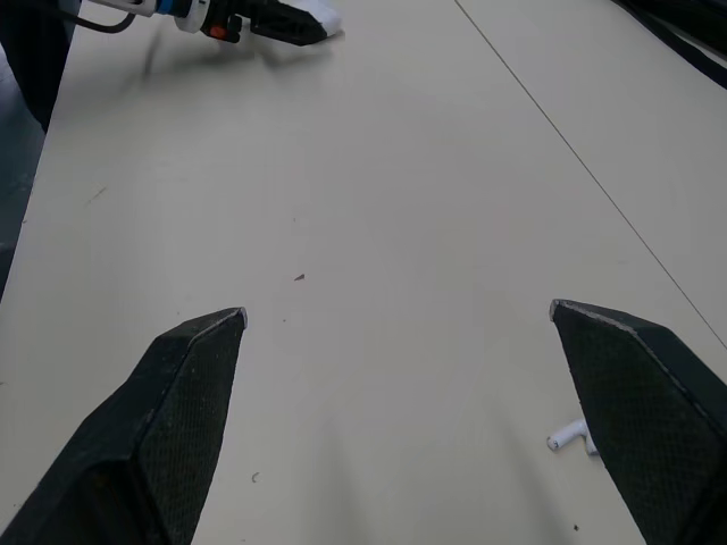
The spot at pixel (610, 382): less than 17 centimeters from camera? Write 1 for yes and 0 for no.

1

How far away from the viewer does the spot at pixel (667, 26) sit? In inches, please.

18

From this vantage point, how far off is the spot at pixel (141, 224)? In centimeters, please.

27

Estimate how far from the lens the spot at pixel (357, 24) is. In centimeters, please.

43

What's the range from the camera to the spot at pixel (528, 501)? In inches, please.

8

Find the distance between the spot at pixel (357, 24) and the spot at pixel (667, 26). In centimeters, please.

33

